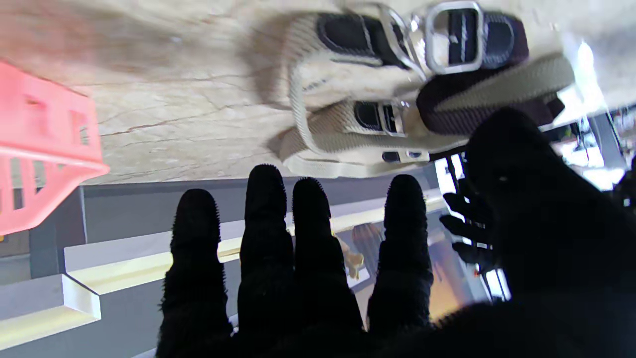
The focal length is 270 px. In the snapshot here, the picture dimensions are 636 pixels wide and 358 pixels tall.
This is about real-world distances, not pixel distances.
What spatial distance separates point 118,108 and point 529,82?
38.2 cm

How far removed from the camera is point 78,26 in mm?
130

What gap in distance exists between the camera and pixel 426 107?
0.25 metres

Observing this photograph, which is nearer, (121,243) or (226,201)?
(121,243)

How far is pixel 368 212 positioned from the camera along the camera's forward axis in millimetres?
810

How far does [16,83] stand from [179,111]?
10.2cm

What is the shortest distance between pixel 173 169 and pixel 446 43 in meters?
0.37

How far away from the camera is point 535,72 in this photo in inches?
11.05

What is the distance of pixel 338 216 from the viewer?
0.71 meters

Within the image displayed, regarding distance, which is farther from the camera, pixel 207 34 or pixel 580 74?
pixel 580 74

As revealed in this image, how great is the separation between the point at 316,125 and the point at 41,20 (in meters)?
0.23

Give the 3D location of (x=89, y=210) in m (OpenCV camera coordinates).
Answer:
(-0.323, 0.044, 0.379)

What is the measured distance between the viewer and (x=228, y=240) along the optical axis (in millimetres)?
492

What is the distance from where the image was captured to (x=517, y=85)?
0.27 meters

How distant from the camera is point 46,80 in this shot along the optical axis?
0.16 m

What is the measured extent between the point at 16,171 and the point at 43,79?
20.5 centimetres

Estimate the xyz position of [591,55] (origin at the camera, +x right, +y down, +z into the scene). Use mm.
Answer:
(316, -143, 307)

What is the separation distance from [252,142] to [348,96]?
14.5cm

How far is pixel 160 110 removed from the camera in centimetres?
22.6

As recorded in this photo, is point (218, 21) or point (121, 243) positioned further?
point (121, 243)

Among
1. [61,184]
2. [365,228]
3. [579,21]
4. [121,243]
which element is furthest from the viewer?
[365,228]

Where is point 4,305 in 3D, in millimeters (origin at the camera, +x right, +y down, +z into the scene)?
(-348, 140, 293)

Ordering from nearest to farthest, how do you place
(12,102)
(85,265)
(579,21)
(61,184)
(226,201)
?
(12,102), (61,184), (579,21), (85,265), (226,201)
